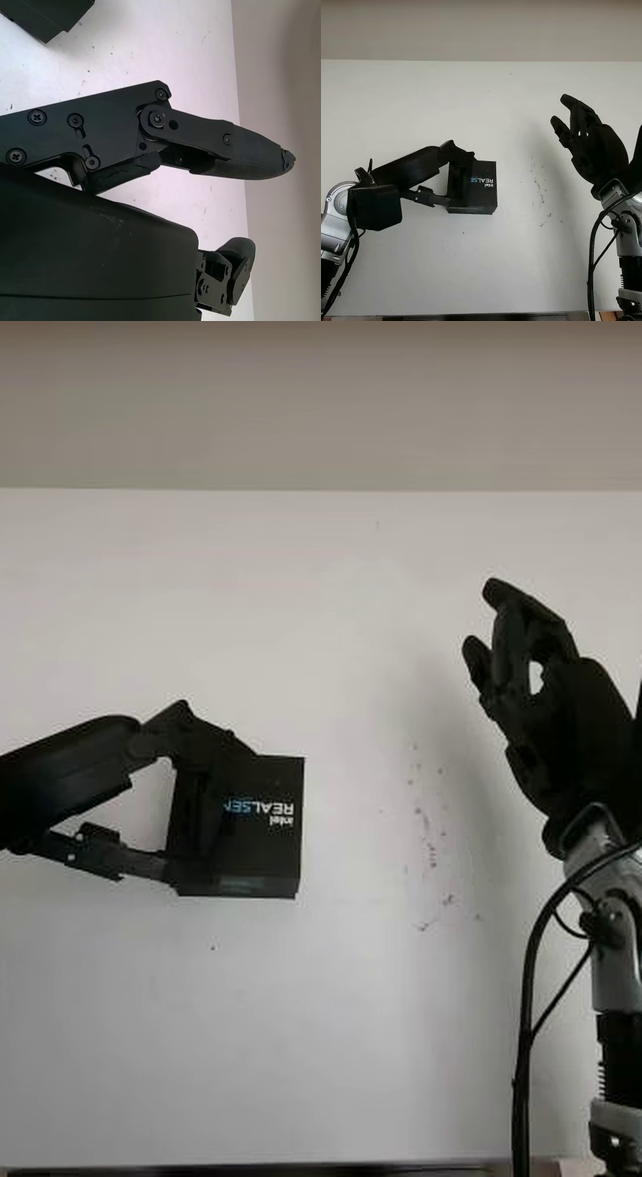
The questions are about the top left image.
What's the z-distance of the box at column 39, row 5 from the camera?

About 8.4 in.

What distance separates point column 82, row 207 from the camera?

Maybe 2.5 in.

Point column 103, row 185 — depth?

Close to 3.3 in.

